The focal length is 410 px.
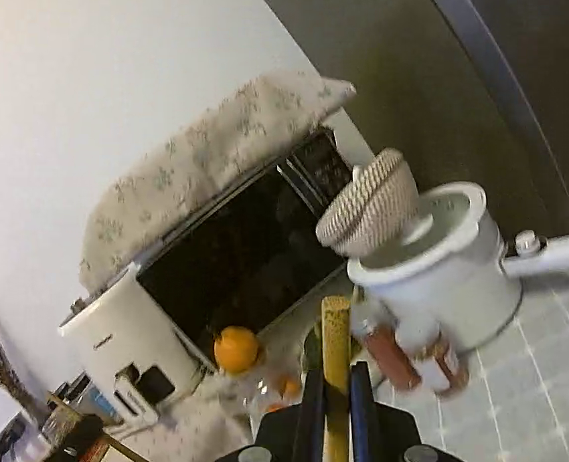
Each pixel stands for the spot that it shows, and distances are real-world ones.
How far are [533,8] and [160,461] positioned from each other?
43.13 inches

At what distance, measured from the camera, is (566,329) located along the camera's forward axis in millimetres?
440

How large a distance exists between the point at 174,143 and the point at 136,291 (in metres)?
0.338

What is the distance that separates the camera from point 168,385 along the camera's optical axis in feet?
2.650

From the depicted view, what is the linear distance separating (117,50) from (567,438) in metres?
1.217

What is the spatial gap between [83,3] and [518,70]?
1072mm

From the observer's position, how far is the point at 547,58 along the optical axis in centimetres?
50.0

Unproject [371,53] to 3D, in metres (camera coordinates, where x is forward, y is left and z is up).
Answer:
(0.781, -0.168, 0.369)

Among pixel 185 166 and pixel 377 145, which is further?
pixel 377 145

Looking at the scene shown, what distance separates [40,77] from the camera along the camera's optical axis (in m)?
0.927

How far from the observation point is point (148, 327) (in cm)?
82.4

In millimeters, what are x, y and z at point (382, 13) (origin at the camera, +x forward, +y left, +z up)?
(654, -162, 396)

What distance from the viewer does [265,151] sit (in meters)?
0.727

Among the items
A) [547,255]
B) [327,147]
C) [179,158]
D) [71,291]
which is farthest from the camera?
[71,291]

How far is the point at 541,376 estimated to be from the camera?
415 mm

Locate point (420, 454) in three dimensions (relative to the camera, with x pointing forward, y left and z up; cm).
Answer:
(7.3, -2.7, -4.6)

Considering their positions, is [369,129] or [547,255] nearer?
[547,255]

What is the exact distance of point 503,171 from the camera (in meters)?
0.652

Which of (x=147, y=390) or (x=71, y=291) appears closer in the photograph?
(x=147, y=390)

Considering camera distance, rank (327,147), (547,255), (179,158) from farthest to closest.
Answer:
(327,147), (179,158), (547,255)

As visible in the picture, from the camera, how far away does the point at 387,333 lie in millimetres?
544

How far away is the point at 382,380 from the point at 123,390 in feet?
1.644

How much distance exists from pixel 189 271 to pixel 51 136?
1.985 ft
